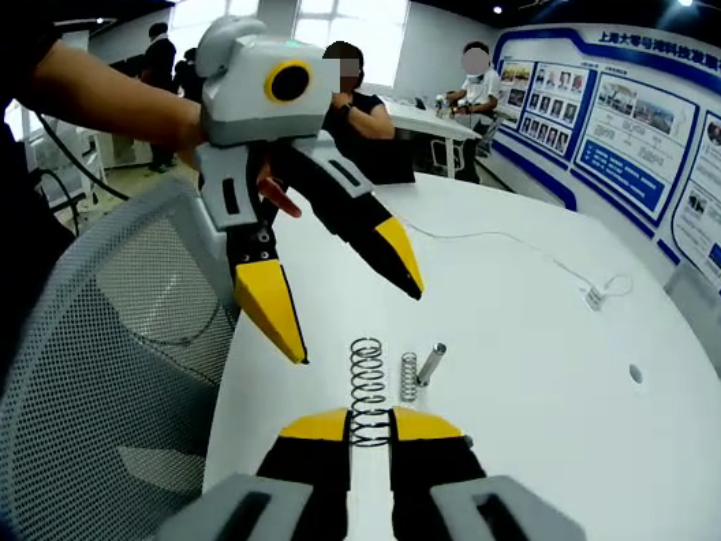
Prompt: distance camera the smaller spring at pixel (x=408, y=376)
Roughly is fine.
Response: 28 centimeters.

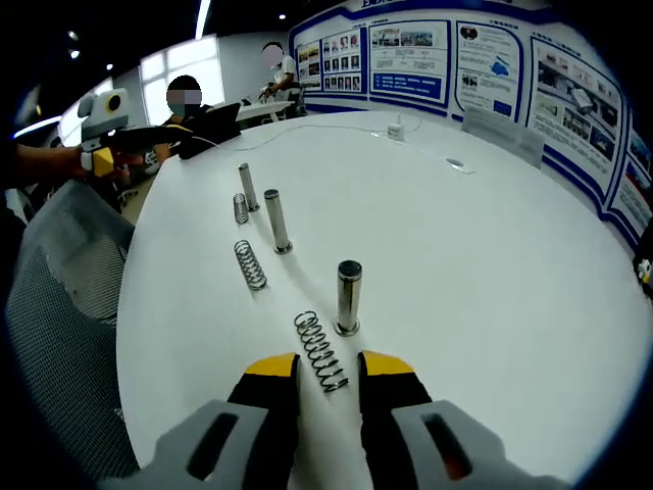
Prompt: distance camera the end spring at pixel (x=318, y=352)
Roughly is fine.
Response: 12 centimeters.

